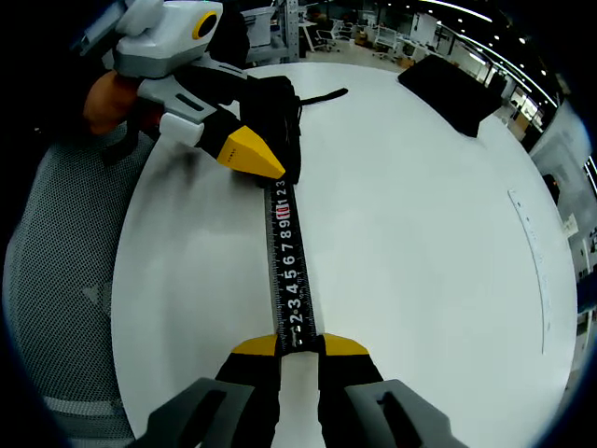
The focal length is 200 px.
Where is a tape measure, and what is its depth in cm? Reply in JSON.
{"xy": [291, 293], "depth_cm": 11.2}
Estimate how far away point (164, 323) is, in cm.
12.6
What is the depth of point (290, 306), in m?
0.109
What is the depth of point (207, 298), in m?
0.137
